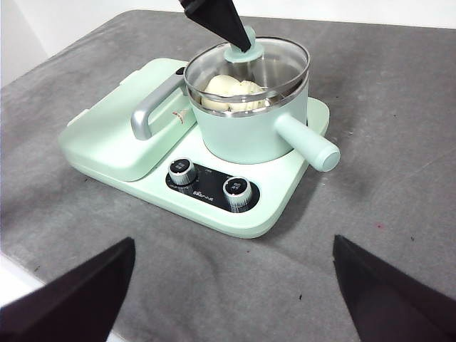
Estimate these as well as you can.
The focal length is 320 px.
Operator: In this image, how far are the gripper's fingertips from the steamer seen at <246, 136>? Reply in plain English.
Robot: Straight-line range from the fingertips to the steamer seen at <246, 136>: 270 mm.
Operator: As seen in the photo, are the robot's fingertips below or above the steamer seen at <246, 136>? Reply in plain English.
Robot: In the photo, the robot's fingertips are below the steamer seen at <246, 136>.
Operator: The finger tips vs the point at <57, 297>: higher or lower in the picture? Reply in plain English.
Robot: In the picture, the finger tips appear higher than the point at <57, 297>.
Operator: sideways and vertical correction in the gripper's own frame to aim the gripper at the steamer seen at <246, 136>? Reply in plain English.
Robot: In the tool frame, pointing the fingers straight at the steamer seen at <246, 136> calls for a shift of 15 mm to the right and 29 mm down.
